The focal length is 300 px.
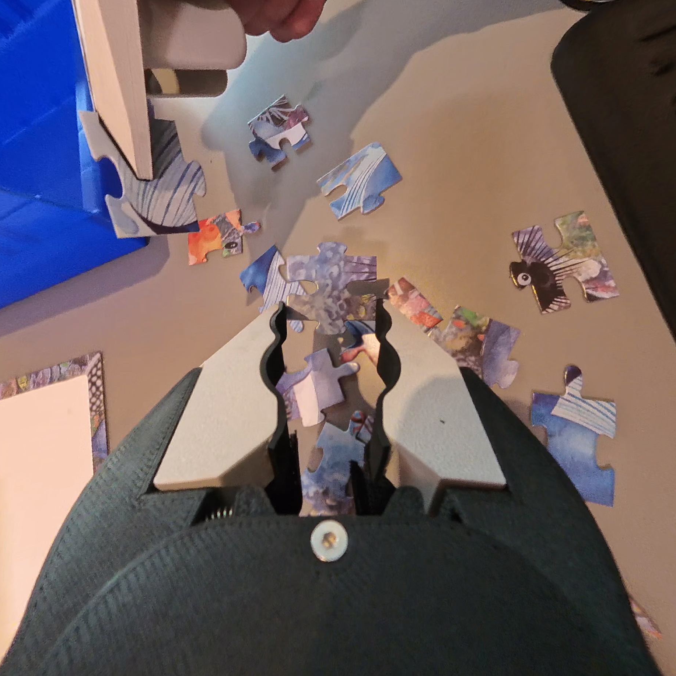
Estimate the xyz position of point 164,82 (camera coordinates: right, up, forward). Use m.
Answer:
(-0.080, 0.119, 0.134)

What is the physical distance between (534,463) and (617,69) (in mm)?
195

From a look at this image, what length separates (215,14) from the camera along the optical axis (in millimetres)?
118

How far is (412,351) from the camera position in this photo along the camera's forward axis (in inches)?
3.94

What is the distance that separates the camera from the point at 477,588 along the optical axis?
4.5cm

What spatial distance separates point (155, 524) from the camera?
55mm

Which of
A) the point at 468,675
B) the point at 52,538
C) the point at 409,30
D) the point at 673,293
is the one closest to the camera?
the point at 468,675

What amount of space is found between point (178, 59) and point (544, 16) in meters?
0.204

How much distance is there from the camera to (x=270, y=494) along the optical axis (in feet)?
0.581

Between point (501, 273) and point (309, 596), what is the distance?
16.8 centimetres

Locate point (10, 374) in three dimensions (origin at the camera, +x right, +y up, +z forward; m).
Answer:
(-0.299, -0.032, 0.266)

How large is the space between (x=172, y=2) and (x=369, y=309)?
142 millimetres

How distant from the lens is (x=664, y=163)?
0.134 meters

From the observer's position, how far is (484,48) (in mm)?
178

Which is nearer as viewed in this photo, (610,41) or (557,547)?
(557,547)

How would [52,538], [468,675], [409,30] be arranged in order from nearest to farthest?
[468,675], [409,30], [52,538]

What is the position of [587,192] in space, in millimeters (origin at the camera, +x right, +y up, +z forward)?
(130, 76, 156)

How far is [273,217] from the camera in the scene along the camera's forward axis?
0.208m

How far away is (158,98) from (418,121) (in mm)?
229

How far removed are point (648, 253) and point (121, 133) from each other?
0.769 ft

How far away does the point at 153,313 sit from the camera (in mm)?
228

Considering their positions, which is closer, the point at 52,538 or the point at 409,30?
the point at 409,30
